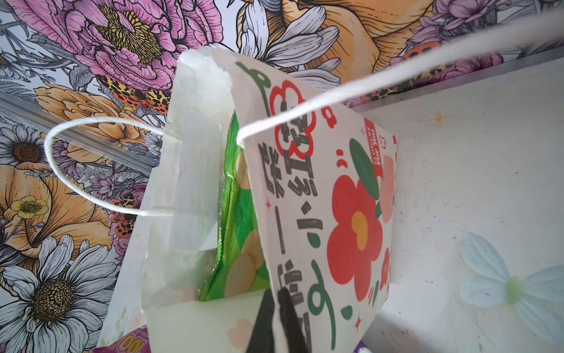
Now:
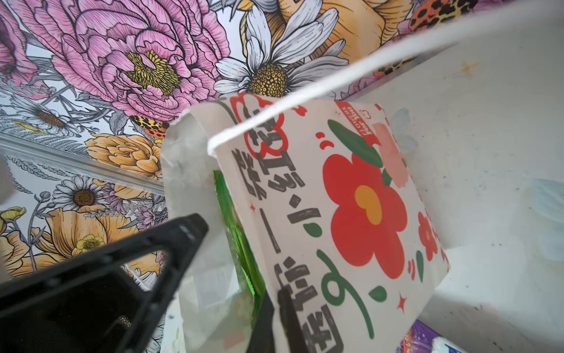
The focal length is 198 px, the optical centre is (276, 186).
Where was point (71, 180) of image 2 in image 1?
[11, 129]
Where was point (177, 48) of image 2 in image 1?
[163, 17]
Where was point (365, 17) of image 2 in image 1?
[363, 44]
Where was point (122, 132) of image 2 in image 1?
[84, 89]
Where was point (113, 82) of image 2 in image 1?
[79, 33]
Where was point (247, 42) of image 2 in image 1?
[243, 34]
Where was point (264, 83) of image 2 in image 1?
hidden
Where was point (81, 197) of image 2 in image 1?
[23, 151]
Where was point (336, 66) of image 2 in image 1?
[327, 81]
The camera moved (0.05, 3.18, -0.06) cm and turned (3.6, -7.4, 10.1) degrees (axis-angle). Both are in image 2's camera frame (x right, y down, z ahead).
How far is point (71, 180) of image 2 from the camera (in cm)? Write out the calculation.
Same point in image 1: (11, 129)
Lens distortion: small
Corrected for the turn = (11, 129) rotated by (-3.6, 7.4, -10.1) degrees = (70, 187)
Parallax in y = 187 - 180 = 7 px, too small to triangulate
Depth by eye ~ 63.2 cm
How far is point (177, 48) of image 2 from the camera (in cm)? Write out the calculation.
Same point in image 1: (163, 17)
Lens distortion: small, but non-square pixels can throw off triangulation
Depth by eye ~ 34.7 cm
